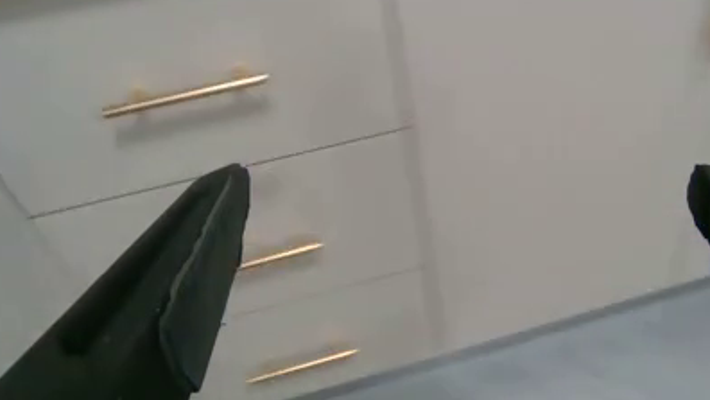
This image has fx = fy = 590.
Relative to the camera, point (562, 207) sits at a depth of 31.4 inches.
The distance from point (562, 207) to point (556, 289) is 7.4 inches.
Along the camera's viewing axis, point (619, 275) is 36.8 inches out.
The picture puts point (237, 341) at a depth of 33.1 inches.
